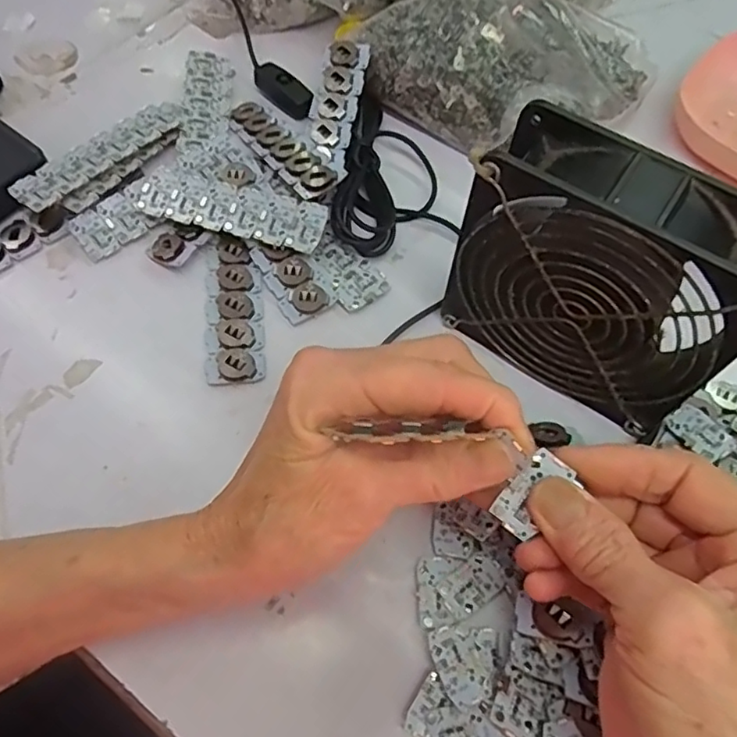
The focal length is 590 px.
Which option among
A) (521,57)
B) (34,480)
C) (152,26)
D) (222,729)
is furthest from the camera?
(152,26)

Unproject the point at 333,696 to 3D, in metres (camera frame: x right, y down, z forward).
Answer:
(-0.014, 0.133, 0.241)

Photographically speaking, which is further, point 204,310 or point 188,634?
point 204,310

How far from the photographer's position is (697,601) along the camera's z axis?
157mm

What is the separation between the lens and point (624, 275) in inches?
8.69

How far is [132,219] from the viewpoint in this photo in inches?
13.44

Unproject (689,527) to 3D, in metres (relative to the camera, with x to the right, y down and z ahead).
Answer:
(0.104, 0.052, 0.193)

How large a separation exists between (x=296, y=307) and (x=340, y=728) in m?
0.20

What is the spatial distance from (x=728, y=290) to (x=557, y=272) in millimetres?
61

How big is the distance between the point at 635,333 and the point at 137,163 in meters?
0.29

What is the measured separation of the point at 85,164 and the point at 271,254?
12.3 cm

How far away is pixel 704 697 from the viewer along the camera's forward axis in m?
0.15

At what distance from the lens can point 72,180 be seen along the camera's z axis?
335mm

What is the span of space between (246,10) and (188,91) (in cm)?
8.9

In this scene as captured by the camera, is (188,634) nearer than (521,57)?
Yes

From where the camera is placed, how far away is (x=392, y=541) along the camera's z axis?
26.6cm

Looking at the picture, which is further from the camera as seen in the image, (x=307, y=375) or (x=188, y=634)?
(x=188, y=634)

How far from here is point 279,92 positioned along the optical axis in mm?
395

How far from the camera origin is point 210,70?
15.64 inches

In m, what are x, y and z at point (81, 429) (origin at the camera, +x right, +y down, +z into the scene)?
(-0.140, 0.029, 0.290)

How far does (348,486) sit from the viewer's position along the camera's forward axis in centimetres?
18.2

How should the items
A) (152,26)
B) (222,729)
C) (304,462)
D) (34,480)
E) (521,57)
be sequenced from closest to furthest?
(304,462), (222,729), (34,480), (521,57), (152,26)

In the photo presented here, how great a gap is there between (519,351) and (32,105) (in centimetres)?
35.8
